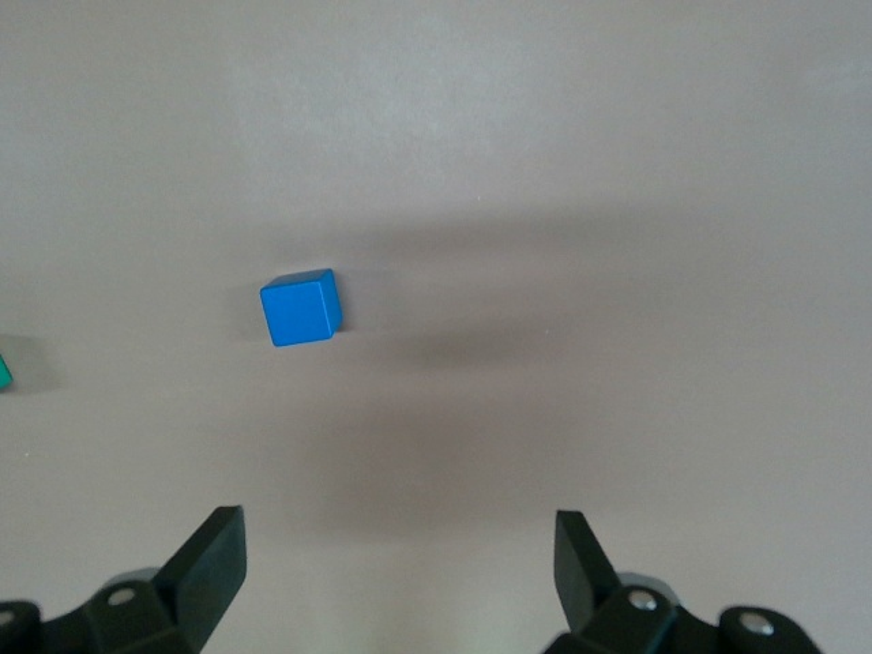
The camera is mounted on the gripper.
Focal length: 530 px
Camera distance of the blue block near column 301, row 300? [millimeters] 415
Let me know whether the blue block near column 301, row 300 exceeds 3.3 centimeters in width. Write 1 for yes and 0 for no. 1
